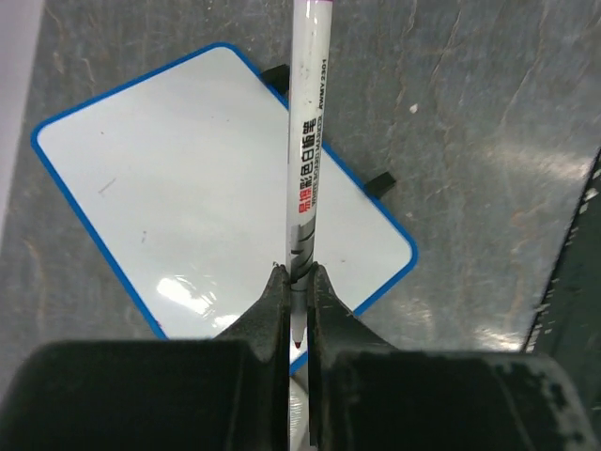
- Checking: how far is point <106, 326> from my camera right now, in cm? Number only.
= 48.9
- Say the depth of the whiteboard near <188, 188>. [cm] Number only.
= 31.3
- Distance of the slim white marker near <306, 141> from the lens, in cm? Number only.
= 10.9
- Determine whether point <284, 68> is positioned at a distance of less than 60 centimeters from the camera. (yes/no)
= yes
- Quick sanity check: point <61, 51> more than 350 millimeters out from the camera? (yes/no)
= yes
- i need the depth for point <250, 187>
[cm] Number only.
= 32.2
